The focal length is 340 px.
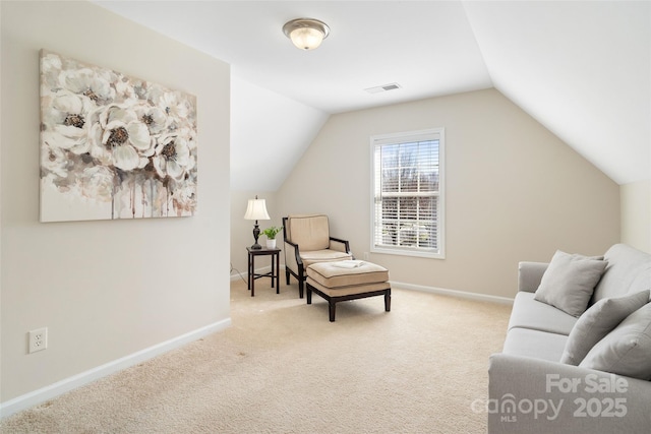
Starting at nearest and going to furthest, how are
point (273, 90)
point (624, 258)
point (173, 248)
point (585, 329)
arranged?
point (585, 329)
point (624, 258)
point (173, 248)
point (273, 90)

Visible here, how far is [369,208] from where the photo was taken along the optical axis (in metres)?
4.72

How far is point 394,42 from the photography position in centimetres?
270

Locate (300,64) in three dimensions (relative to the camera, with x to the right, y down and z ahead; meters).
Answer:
(-0.23, -1.41, 3.17)

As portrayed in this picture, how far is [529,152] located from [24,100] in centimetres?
421

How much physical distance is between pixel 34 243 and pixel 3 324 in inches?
17.3

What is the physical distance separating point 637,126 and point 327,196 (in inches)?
142

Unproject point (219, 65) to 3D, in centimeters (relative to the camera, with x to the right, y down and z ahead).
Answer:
(-93, -133, 299)

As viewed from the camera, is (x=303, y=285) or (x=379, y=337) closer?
(x=379, y=337)

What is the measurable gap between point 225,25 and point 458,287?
3.61 meters

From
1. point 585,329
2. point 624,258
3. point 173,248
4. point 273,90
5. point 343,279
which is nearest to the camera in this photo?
point 585,329

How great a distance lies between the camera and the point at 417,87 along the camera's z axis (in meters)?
3.81

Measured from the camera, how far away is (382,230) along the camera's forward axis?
470 centimetres

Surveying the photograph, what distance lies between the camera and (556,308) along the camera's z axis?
2234 mm

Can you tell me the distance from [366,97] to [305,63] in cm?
121

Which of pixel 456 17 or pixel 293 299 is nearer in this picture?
pixel 456 17

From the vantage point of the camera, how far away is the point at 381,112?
4.57 metres

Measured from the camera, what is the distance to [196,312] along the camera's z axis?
2.83 meters

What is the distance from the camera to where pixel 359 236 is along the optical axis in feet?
15.9

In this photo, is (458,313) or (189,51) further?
(458,313)

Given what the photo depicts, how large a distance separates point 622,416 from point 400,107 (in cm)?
394

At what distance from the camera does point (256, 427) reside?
5.68 ft

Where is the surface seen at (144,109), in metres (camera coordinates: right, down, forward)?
(-1.26, -0.75, 2.38)
